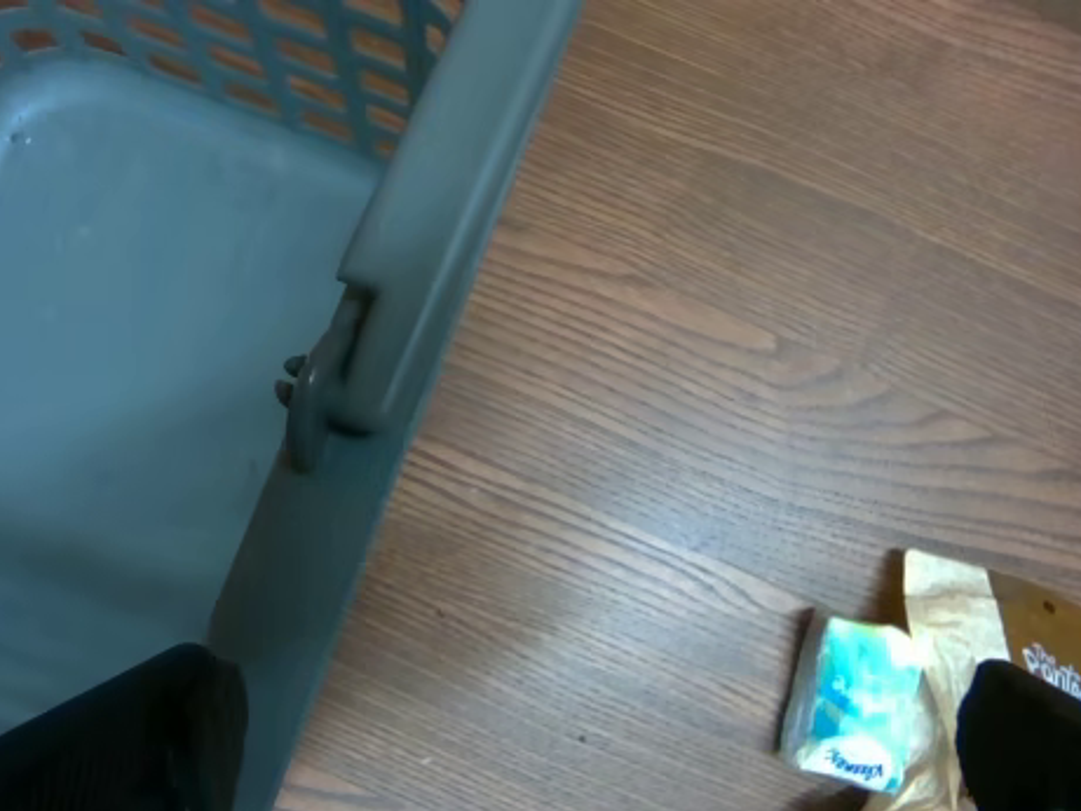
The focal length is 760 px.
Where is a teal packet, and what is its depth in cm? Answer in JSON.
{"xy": [854, 692], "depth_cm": 35.2}
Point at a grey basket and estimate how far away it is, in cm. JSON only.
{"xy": [130, 162], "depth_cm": 34.8}
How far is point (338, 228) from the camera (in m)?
0.357
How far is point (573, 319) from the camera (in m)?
0.394
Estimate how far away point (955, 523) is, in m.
0.403
